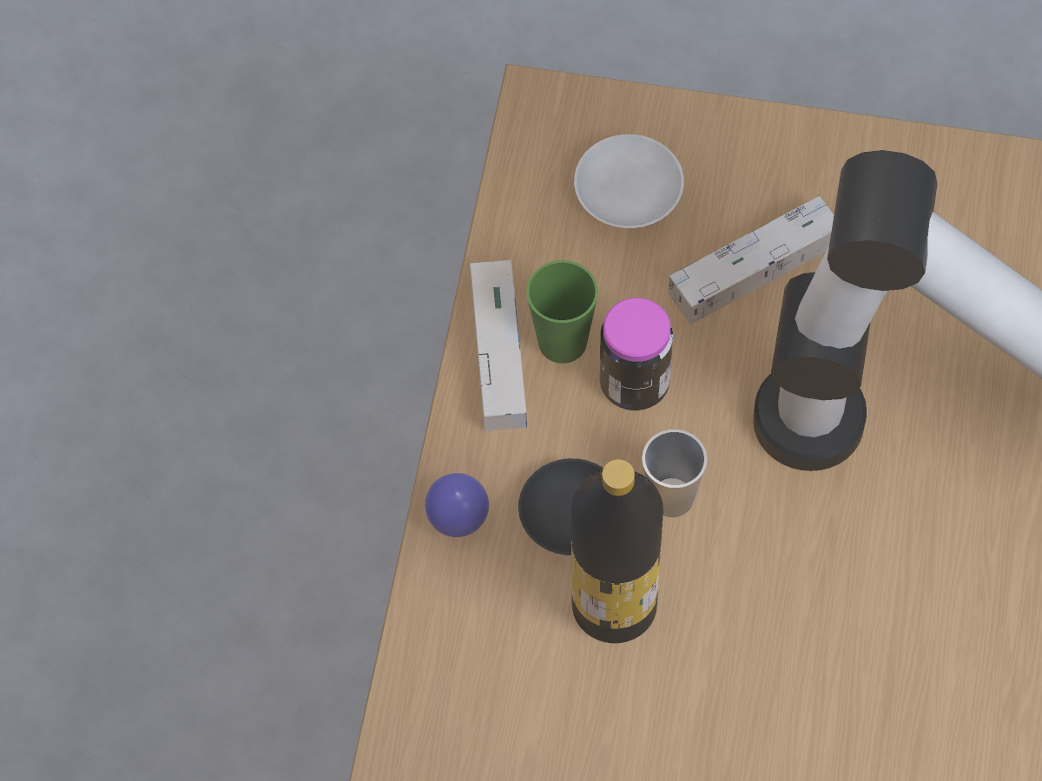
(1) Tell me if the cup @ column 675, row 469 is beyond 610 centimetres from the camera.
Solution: No
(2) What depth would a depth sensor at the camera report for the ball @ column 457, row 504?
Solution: Approximately 288 centimetres
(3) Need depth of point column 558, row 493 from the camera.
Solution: Approximately 295 centimetres
